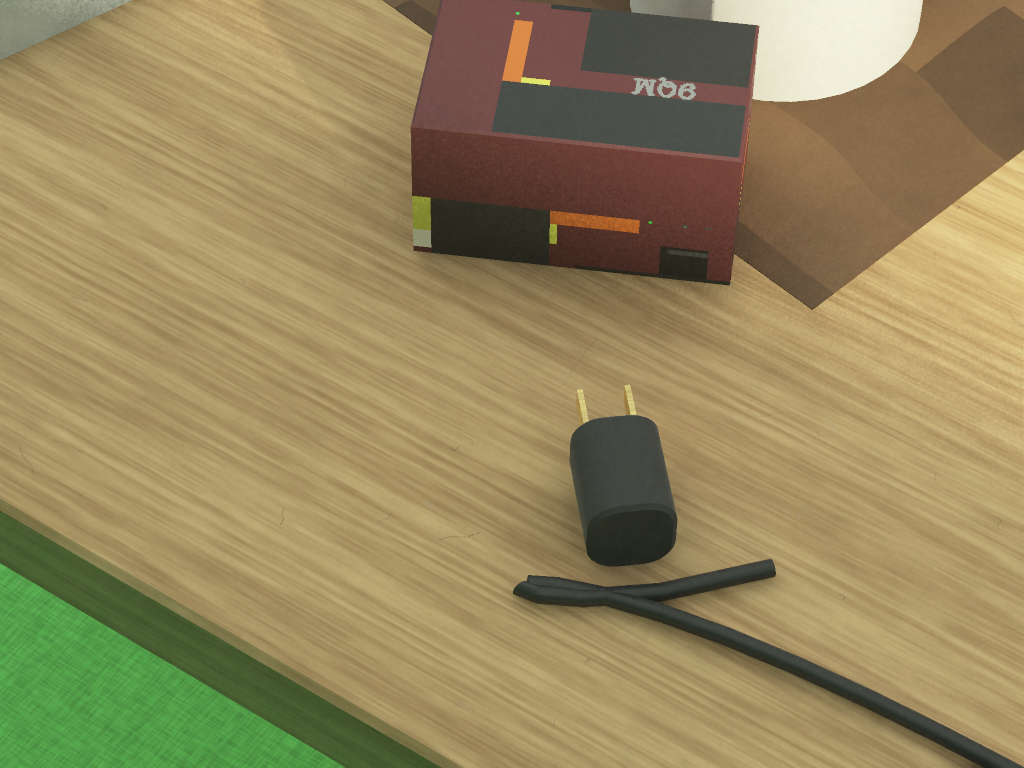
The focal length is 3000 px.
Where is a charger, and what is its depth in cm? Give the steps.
Location: (622, 487)
Edge pixels: (609, 417), (637, 564)
Size in the image = sqrt((637 - 609)^2 + (564 - 417)^2) = 150 px
Physical size: about 3.8 cm
Distance from the camera = focal length * physical size / size in the image = 3000 * 3.8 / 150 = 76.0 cm
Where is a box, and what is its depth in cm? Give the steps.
Location: (583, 138)
Edge pixels: (412, 119), (746, 155)
Size in the image = sqrt((746 - 412)^2 + (155 - 119)^2) = 336 px
Physical size: about 9.0 cm
Distance from the camera = focal length * physical size / size in the image = 3000 * 9.0 / 336 = 80.4 cm
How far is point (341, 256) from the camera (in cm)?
84.3
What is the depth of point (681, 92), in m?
0.81
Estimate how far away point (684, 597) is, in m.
0.77
